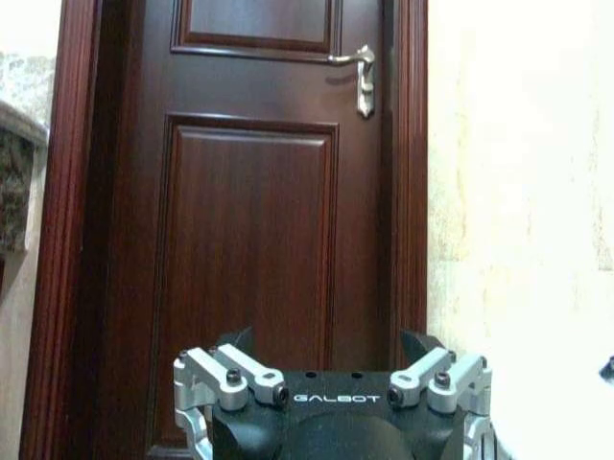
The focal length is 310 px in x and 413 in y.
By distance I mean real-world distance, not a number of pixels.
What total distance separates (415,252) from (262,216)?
380 millimetres

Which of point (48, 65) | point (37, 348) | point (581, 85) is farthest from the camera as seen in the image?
point (581, 85)

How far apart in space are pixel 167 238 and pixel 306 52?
0.518m

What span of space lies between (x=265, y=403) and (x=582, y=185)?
90.6cm

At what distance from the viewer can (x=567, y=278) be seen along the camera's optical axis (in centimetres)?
71.5

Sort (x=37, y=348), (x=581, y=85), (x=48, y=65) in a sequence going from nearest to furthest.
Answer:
(x=37, y=348) → (x=48, y=65) → (x=581, y=85)

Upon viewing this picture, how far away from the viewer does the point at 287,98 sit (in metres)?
0.831

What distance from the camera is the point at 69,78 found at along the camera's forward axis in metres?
0.693

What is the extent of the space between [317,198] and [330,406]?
69.9 cm

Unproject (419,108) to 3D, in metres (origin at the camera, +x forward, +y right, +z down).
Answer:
(0.720, 0.247, -0.214)

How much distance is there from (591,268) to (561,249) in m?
0.073

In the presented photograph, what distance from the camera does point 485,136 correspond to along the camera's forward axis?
29.20 inches

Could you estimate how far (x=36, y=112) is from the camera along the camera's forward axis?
68.5 cm

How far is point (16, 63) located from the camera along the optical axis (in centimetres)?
69.5

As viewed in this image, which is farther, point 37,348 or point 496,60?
point 496,60

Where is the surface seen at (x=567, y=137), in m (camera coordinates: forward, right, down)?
(0.749, 0.612, -0.171)

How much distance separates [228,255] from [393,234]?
40.8cm

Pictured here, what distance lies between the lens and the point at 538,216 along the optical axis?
72.7cm

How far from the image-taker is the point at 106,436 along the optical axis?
74.3 centimetres

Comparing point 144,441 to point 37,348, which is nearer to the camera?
point 37,348

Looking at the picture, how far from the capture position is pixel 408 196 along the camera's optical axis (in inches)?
27.61

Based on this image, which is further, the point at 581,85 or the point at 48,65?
the point at 581,85

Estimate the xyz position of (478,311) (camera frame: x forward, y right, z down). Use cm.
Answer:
(70.1, 37.3, 13.4)
